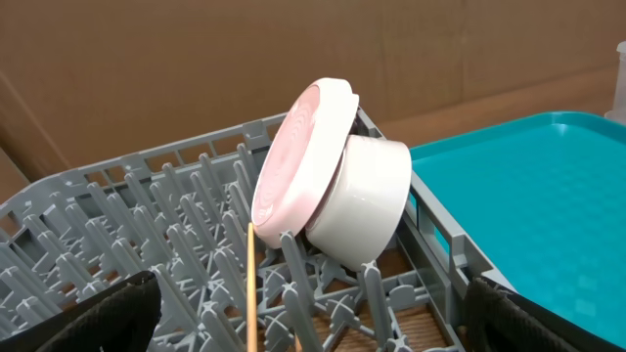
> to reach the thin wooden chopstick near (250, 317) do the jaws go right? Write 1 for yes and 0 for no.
0
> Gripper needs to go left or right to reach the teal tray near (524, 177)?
Right.
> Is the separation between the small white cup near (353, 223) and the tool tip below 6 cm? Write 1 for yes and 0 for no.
0
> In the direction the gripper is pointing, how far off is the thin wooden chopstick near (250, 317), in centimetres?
About 9.7 cm.
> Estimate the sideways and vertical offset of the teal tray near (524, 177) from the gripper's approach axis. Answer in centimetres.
25.1 cm to the right; 9.3 cm down.
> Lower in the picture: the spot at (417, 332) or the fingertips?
The spot at (417, 332).
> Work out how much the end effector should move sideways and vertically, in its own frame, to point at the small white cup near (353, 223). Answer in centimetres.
2.9 cm to the right; 5.8 cm down.
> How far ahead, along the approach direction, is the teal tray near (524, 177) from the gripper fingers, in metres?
About 0.266 m.
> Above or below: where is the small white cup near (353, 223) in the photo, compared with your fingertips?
Above.
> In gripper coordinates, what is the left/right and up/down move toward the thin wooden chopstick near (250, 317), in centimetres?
4.7 cm to the left; 12.8 cm down.
